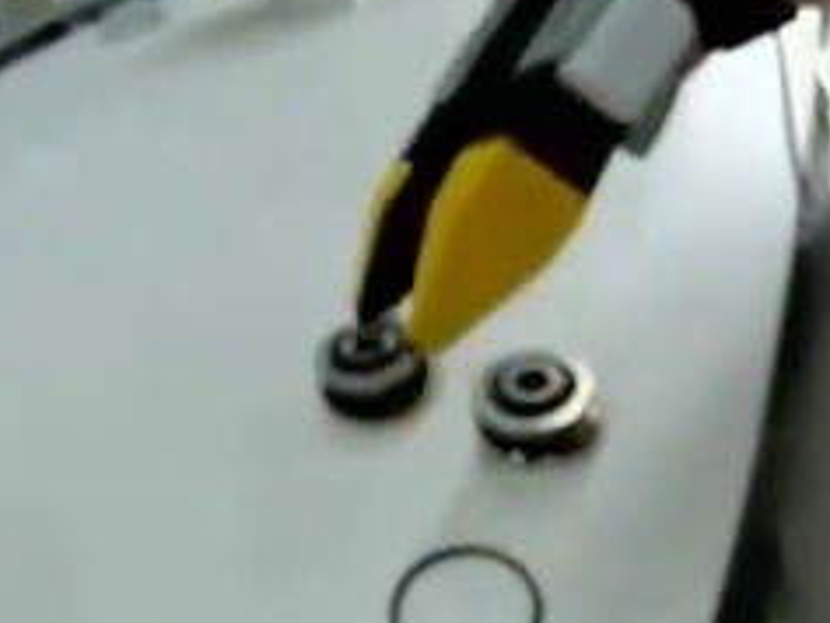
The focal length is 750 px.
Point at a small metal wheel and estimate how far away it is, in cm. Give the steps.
Location: (534, 397)
Edges: (478, 407), (593, 407)
Size in pixels = 593 - 478 = 115 px
Real size: about 3.8 cm
Depth = focal length * real size / size in pixels = 750 * 3.8 / 115 = 24.8 cm
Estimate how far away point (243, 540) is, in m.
0.231
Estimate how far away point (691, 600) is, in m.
0.199
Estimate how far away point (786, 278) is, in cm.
31.5
